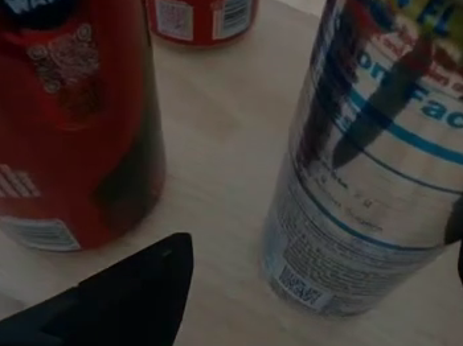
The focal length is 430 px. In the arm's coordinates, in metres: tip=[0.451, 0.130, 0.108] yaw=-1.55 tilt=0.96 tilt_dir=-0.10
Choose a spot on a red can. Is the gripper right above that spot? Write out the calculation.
Red can: at (25, 86)
Spot straight below the gripper: (331, 256)
Offset right in the image ≈ -0.068 m
Offset up in the image ≈ 0.016 m
Image right, in the arm's axes = (cos(yaw), sin(yaw)) = (cos(-1.55), sin(-1.55)) = (0.021, -1.000)
Image up, in the arm's axes = (-sin(yaw), cos(yaw)) = (1.000, 0.021)
Move = offset right · image right + offset up · image up = -0.068 · (0.021, -1.000) + 0.016 · (1.000, 0.021) = (0.015, 0.068) m
Goal = tip + move = (0.451, 0.130) + (0.015, 0.068) = (0.466, 0.198) m
Length of the move = √(0.015² + 0.068²) = 0.070 m
Lined up (within 0.02 m)? 0.070 ≥ 0.02, so no
